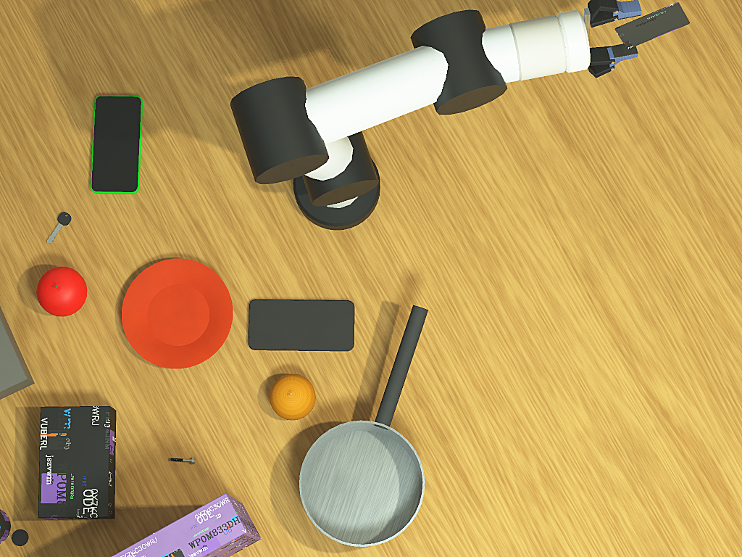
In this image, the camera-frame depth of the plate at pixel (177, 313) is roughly 2.57 meters.
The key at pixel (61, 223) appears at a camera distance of 2.60 meters.
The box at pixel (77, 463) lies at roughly 2.48 meters from the camera.
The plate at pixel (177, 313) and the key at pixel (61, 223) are 0.21 meters apart.
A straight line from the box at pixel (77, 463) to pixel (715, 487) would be 0.89 meters long.
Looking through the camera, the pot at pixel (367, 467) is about 2.53 meters away.
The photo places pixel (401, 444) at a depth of 2.53 meters.
